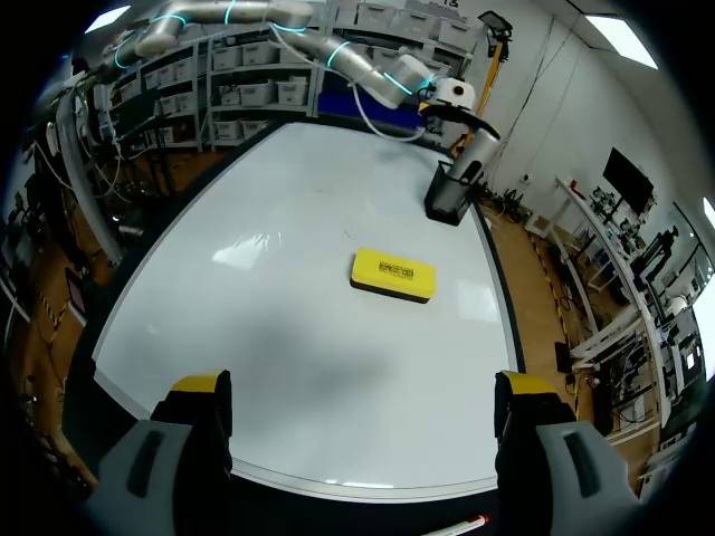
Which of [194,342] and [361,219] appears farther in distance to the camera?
[361,219]

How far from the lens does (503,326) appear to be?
305mm

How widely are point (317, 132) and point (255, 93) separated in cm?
168.1

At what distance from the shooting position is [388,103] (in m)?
0.53

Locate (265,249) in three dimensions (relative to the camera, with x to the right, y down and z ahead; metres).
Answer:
(-0.140, -0.034, 0.315)

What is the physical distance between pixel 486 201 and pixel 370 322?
8.634ft

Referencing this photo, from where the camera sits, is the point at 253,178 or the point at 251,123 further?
the point at 251,123

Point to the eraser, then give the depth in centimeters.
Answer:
[391, 275], 29.1 centimeters

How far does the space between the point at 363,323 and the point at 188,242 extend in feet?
0.97

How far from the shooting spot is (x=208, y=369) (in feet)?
0.65

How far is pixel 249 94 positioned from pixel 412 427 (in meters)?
2.47

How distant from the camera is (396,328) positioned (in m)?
0.28

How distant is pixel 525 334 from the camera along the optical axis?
1.28 meters

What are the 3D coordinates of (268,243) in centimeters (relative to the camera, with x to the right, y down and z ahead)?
(-13.8, -4.3, 32.3)

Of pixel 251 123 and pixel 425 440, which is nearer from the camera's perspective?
pixel 425 440

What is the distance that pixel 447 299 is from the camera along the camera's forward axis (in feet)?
1.05

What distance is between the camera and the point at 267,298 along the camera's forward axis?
269 millimetres

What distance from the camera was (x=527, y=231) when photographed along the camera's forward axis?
2157 millimetres
